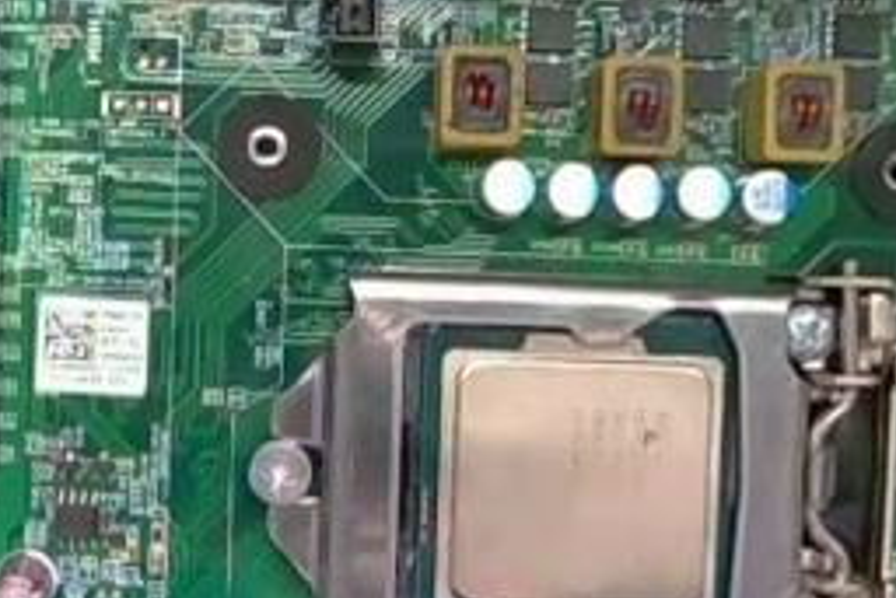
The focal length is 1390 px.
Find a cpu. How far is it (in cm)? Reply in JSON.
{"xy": [579, 473], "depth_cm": 15.9}
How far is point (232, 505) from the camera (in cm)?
16.3
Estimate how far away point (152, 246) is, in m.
0.16
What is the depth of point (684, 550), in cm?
15.9
